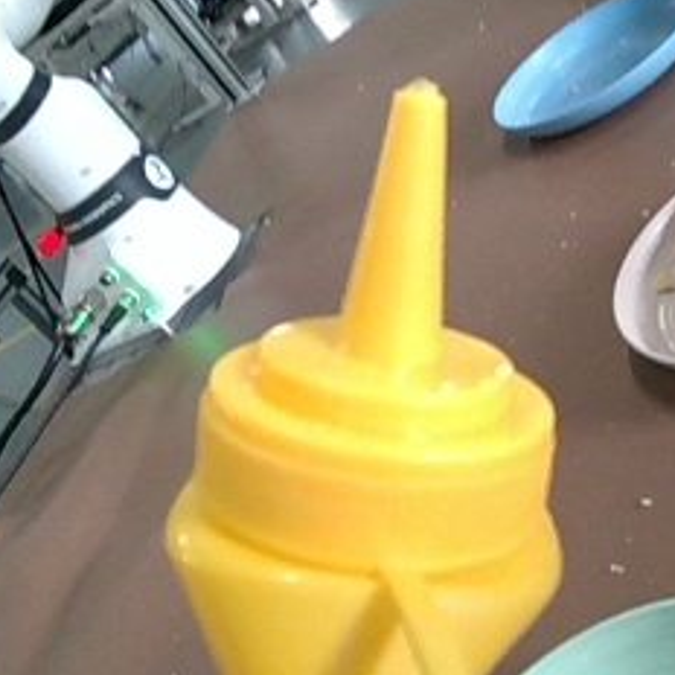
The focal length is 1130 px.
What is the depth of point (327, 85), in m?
1.537
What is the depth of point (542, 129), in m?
0.898
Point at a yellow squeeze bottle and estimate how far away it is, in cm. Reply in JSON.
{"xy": [362, 539], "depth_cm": 10.5}
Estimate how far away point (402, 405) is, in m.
0.107
